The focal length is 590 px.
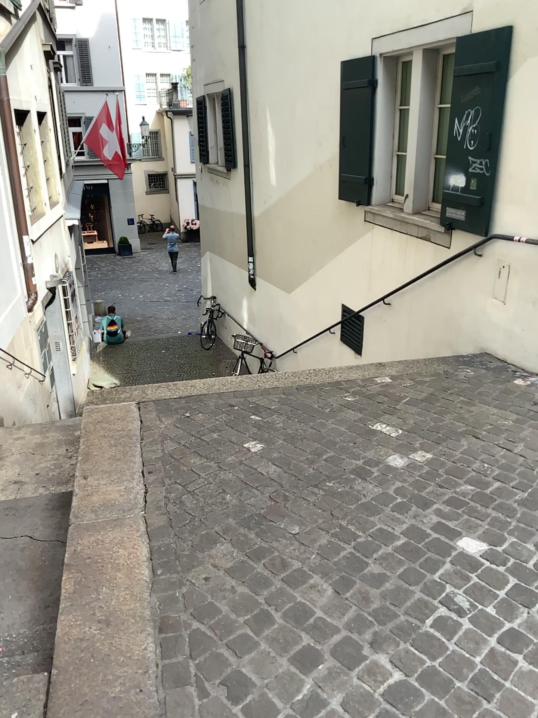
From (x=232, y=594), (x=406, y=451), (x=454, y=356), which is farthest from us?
(x=454, y=356)

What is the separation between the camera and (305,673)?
181 cm

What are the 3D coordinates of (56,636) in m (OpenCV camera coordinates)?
(-0.71, 0.96, 2.00)

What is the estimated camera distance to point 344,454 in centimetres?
308

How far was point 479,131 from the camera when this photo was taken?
428 cm

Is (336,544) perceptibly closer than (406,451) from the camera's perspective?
Yes

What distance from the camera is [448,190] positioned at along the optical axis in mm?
4633

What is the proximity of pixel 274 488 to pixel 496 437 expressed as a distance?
1.26 m

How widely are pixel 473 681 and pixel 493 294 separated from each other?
3.10 metres

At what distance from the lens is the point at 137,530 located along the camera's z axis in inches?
98.9

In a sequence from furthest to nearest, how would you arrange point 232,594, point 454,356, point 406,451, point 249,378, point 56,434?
point 56,434, point 454,356, point 249,378, point 406,451, point 232,594

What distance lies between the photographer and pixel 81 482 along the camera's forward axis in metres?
2.93

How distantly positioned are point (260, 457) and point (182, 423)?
655 mm

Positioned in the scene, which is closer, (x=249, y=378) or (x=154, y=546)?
(x=154, y=546)

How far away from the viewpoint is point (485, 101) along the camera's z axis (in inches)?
165

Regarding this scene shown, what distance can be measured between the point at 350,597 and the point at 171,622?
2.05 ft

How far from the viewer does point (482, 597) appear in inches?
81.9

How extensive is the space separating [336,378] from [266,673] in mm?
2469

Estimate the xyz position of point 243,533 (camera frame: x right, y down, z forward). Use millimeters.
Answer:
(-100, 752, 2463)

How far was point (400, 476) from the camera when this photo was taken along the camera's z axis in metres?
2.85

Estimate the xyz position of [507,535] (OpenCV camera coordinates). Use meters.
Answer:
(0.96, 0.74, 2.38)

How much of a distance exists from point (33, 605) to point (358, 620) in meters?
1.53
